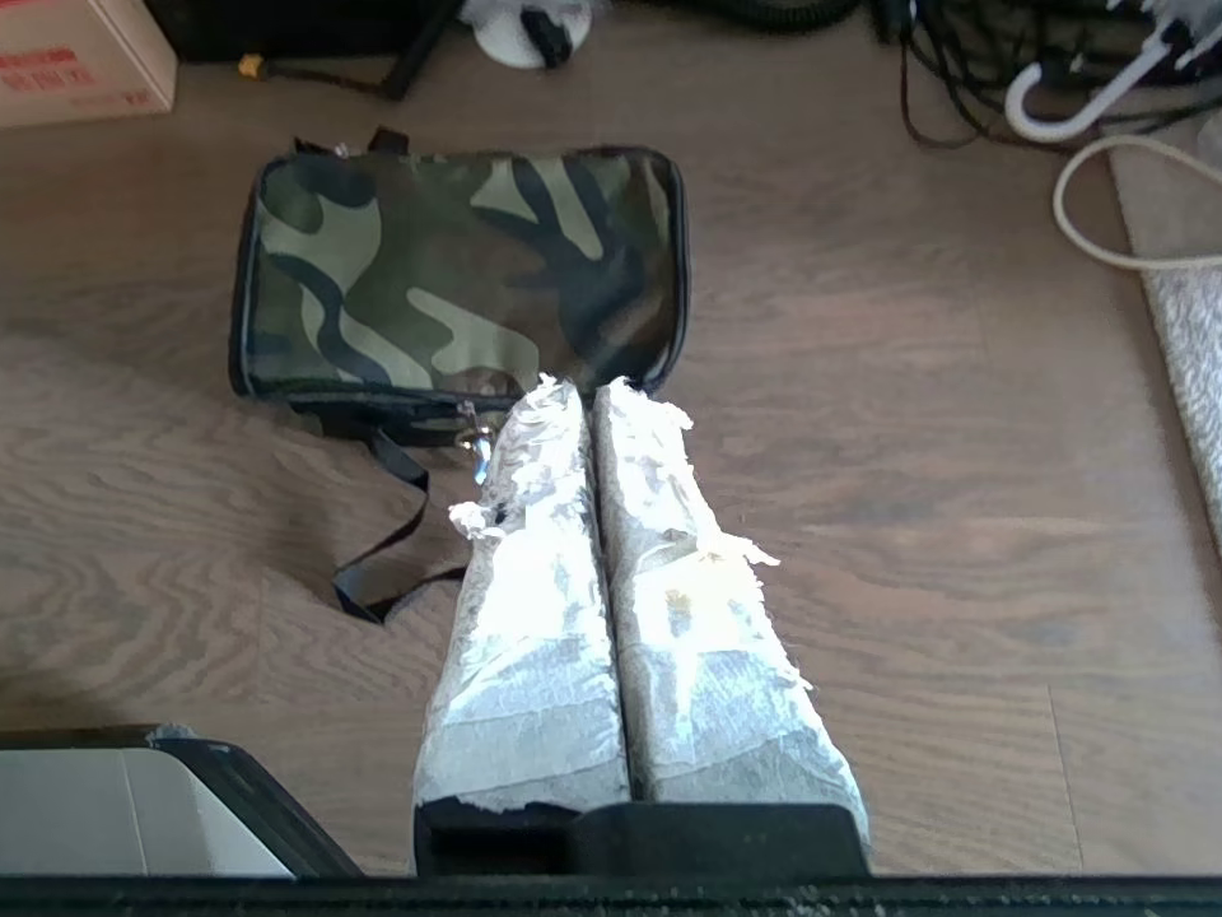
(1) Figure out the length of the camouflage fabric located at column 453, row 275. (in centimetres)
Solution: Around 30.4cm, longest side.
